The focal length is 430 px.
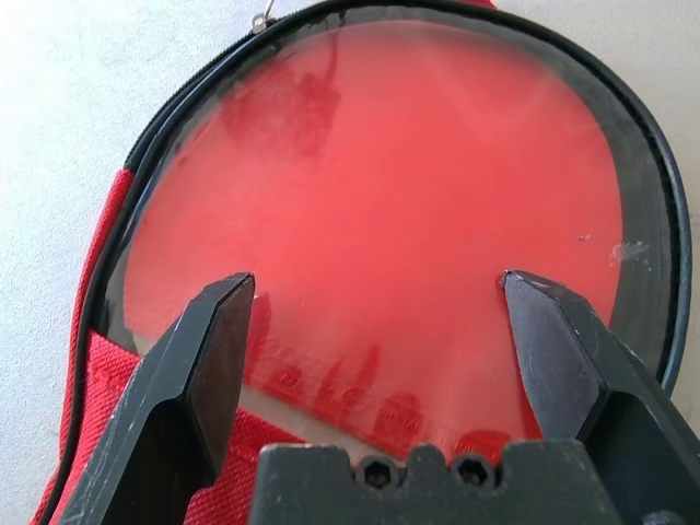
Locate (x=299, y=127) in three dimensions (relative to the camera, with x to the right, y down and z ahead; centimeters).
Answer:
(-1.6, -4.8, 15.1)

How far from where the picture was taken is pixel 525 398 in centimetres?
11.5

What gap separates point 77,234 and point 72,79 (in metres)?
0.076

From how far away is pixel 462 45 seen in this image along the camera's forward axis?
6.16 inches

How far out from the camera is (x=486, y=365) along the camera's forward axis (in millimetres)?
118

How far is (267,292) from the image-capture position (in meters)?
0.131

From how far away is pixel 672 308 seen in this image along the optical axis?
11.9cm

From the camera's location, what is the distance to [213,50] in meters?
0.174

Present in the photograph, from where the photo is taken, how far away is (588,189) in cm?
13.4

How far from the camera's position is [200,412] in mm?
78

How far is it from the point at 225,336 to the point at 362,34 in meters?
0.125

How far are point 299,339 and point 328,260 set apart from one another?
1.01 inches

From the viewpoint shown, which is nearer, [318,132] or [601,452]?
[601,452]

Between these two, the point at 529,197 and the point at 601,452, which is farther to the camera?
the point at 529,197

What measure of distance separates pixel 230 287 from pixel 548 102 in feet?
0.406

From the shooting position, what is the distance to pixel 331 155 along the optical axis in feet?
0.478

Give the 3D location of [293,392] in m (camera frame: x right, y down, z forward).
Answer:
(-0.014, 0.036, 0.121)

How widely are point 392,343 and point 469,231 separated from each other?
0.139ft

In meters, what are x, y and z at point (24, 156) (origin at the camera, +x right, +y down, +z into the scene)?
(-0.129, -0.043, 0.172)

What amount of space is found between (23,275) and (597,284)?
0.192 meters
